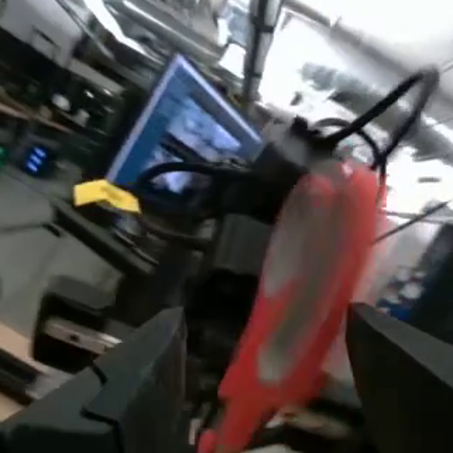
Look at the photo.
Input: For alignment with the red handle at pixel (309, 299), would you move the gripper left or right?
A. right B. left
Output: A
Input: How far in the gripper's pointing direction does the red handle at pixel (309, 299) lie beyond the fingertips?
A. 2.6 cm B. 1.2 cm
Output: A
